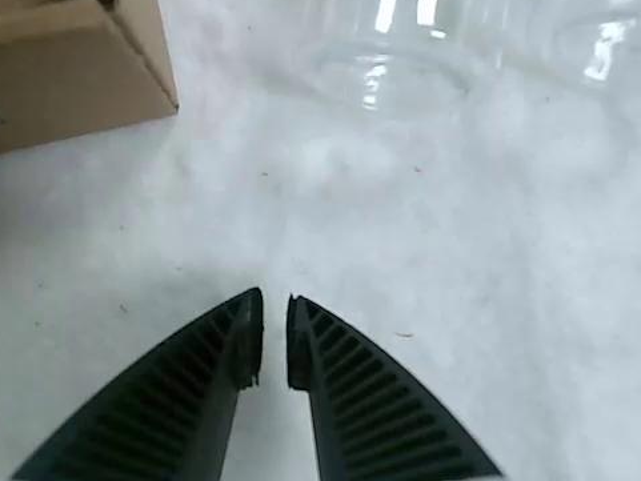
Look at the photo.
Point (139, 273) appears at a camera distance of 0.18 metres.
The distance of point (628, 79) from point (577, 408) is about 0.11 metres.
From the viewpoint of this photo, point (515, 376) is 0.19 metres away.
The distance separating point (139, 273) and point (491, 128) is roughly 0.12 metres.
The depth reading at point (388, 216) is 0.19 metres.
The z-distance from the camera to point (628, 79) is 0.20 metres.
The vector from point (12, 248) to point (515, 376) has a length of 0.16 metres.
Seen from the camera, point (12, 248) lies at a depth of 0.18 metres.
